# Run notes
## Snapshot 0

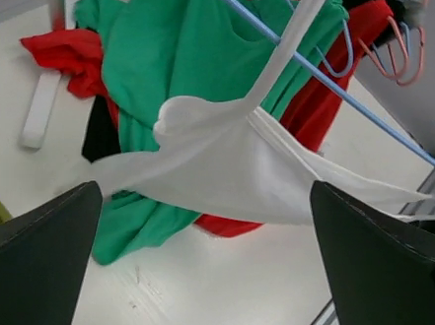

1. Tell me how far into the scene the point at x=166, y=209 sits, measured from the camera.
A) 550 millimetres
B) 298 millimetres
A)
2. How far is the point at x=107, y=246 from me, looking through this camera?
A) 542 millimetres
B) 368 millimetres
A)
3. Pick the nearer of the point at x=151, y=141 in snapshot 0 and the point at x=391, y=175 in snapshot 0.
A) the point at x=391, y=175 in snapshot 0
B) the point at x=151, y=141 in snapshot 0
B)
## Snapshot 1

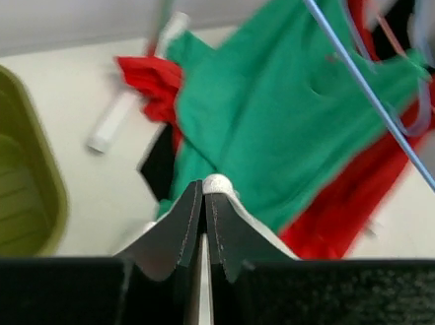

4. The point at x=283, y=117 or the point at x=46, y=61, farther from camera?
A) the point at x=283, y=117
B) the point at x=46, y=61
B)
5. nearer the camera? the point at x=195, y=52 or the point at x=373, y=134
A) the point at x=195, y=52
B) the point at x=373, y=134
B)
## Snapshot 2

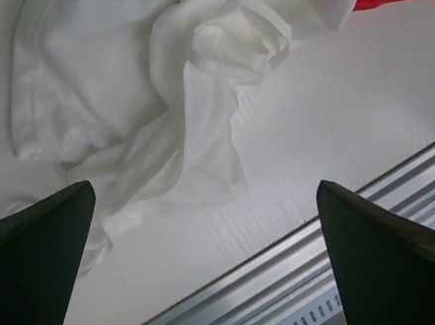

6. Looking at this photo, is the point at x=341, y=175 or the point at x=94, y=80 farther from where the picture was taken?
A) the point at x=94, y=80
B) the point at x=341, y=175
B)
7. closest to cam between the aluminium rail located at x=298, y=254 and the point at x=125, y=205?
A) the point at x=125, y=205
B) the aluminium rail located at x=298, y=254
A)
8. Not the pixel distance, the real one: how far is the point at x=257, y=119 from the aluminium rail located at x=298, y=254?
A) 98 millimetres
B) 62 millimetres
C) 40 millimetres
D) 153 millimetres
D)
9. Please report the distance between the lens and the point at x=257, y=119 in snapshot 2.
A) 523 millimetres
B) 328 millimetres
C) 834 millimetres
B)
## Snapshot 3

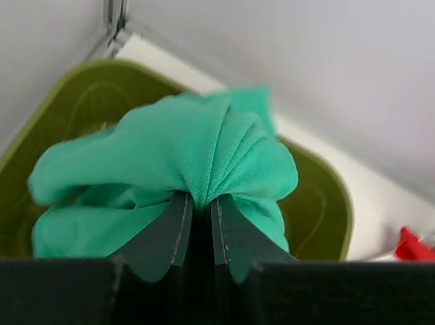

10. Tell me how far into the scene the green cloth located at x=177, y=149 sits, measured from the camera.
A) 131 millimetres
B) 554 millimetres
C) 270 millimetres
A)
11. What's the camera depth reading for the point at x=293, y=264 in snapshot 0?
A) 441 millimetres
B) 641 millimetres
B)
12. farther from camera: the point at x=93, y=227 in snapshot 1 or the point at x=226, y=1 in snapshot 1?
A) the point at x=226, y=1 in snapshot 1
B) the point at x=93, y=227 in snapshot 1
A)
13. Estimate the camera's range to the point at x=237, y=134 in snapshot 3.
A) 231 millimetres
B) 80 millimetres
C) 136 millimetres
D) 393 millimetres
C)
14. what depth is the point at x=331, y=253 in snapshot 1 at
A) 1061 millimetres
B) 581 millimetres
B)
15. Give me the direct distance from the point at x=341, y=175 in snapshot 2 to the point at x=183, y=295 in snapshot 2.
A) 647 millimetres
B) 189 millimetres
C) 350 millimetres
B)
